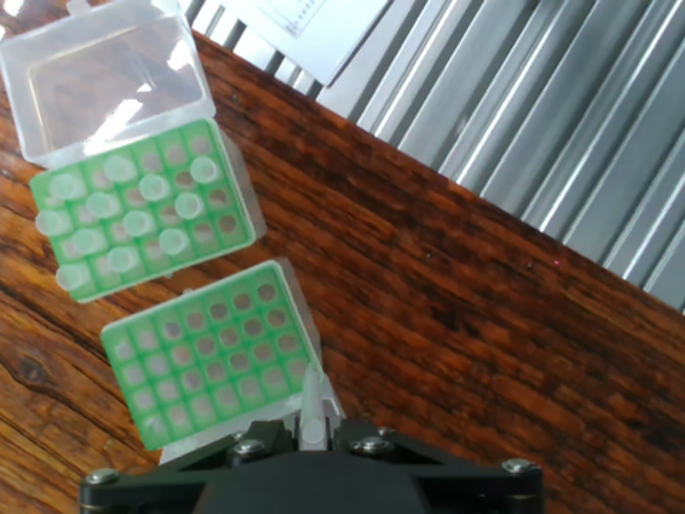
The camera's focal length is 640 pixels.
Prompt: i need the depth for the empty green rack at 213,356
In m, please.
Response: 0.409

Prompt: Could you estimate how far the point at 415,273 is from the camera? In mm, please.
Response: 544

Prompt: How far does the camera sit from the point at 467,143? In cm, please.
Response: 54.0

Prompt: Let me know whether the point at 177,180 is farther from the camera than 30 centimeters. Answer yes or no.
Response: Yes

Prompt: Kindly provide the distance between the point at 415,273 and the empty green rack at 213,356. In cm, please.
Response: 20.4

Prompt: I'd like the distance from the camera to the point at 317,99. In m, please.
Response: 0.536

